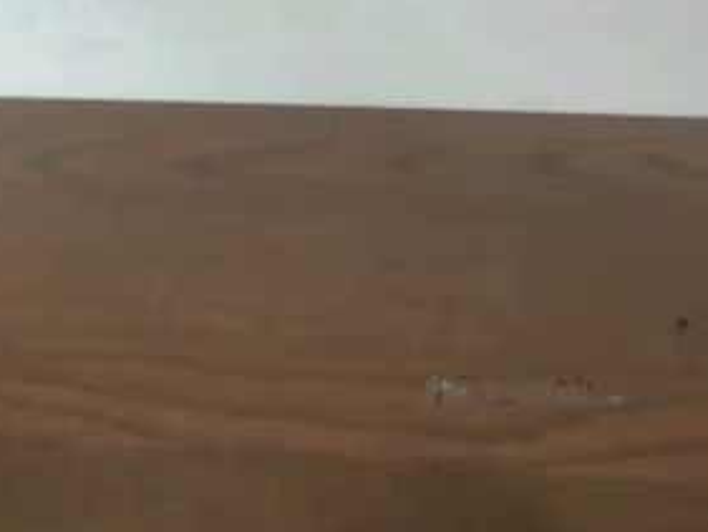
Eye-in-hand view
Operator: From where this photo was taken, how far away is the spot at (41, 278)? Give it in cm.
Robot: 41.6 cm
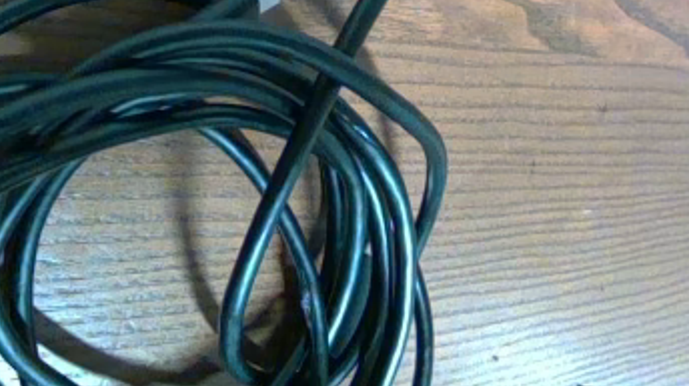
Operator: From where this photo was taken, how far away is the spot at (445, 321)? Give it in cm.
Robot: 20.9 cm
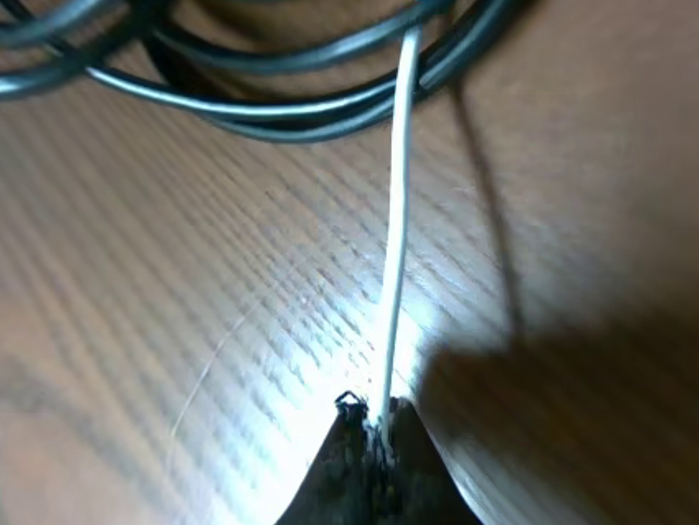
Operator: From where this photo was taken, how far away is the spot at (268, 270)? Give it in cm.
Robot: 12.4 cm
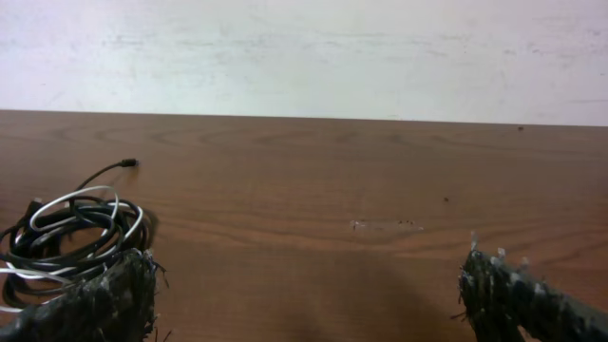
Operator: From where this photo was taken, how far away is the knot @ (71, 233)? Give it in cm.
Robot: 34.0 cm
